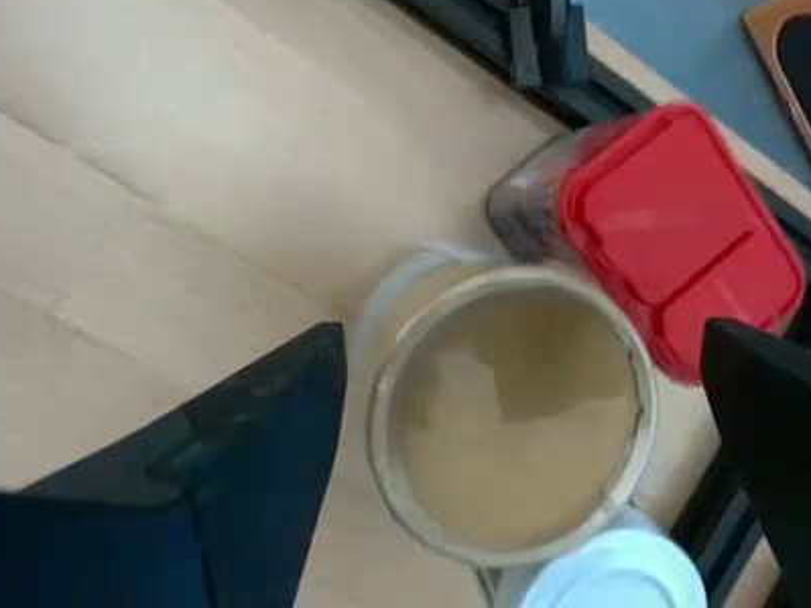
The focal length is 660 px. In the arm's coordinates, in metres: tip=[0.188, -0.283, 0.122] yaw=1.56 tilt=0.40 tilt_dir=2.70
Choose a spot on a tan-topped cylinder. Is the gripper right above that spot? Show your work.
Tan-topped cylinder: pixel (511, 407)
Where the gripper would land: (493, 337)
Gap right in the image ~ 0.004 m
Gap up in the image ~ -0.014 m
Image right, in the arm's axes = (cos(yaw), sin(yaw)) = (cos(1.56), sin(1.56)) = (0.011, 1.000)
Image up, in the arm's axes = (-sin(yaw), cos(yaw)) = (-1.000, 0.011)
Move = gap right * image right + gap up * image up = 0.004 * (0.011, 1.000) + (-0.014) * (-1.000, 0.011) = (0.014, 0.004) m
Goal = tip + move = (0.188, -0.283) + (0.014, 0.004) = (0.202, -0.279) m
Length of the move = sqrt(0.014**2 + 0.004**2) = 0.015 m
Lined up (within 0.02 m)? 0.015 < 0.02, so yes
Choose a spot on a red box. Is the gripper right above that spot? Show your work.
Red box: pixel (681, 263)
Where the gripper would land: (493, 337)
Gap right in the image ~ 0.054 m
Gap up in the image ~ 0.014 m
Image right, in the arm's axes = (cos(yaw), sin(yaw)) = (cos(1.56), sin(1.56)) = (0.011, 1.000)
Image up, in the arm's axes = (-sin(yaw), cos(yaw)) = (-1.000, 0.011)
Move = gap right * image right + gap up * image up = 0.054 * (0.011, 1.000) + 0.014 * (-1.000, 0.011) = (-0.013, 0.054) m
Goal = tip + move = (0.188, -0.283) + (-0.013, 0.054) = (0.175, -0.229) m
Length of the move = sqrt((-0.013)**2 + 0.054**2) = 0.056 m
Lined up (within 0.02 m)? 0.056 >= 0.02, so no
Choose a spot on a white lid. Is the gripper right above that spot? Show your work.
White lid: pixel (602, 576)
Where the gripper would land: (493, 337)
Gap right in the image ~ 0.025 m
Gap up in the image ~ -0.051 m
Image right, in the arm's axes = (cos(yaw), sin(yaw)) = (cos(1.56), sin(1.56)) = (0.011, 1.000)
Image up, in the arm's axes = (-sin(yaw), cos(yaw)) = (-1.000, 0.011)
Move = gap right * image right + gap up * image up = 0.025 * (0.011, 1.000) + (-0.051) * (-1.000, 0.011) = (0.051, 0.024) m
Goal = tip + move = (0.188, -0.283) + (0.051, 0.024) = (0.239, -0.259) m
Length of the move = sqrt(0.051**2 + 0.024**2) = 0.056 m
Lined up (within 0.02 m)? 0.056 >= 0.02, so no
